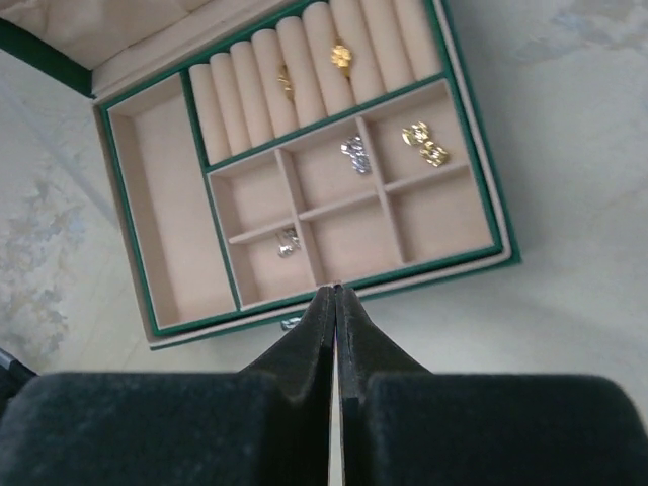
> What's the difference between how far the surface at (116, 209) is and how far the surface at (324, 387) is from the camera (millimetres)? Digits only.
216
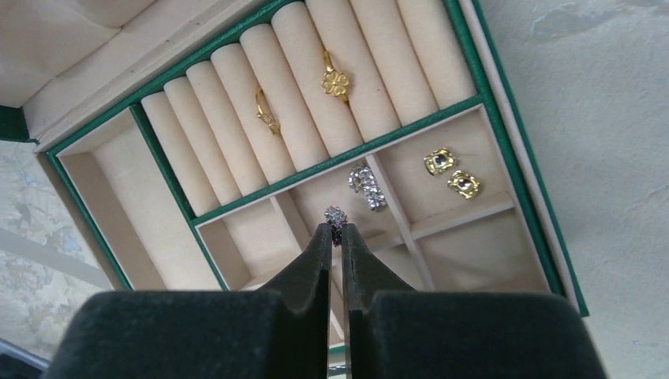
> What's the difference between how far the surface at (189, 263) is and how far the surface at (477, 219) is from the camera (millimetres)? Digits only.
56
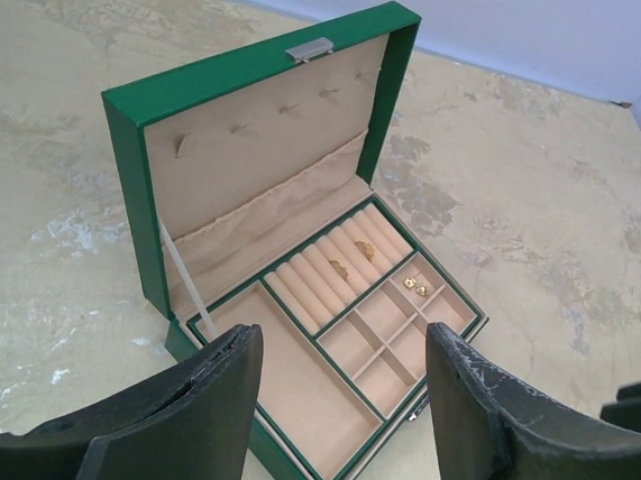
> What's the difference between how far the surface at (85, 100) is and how far the surface at (342, 317) is from the camera (millimetres)? Digits only.
90
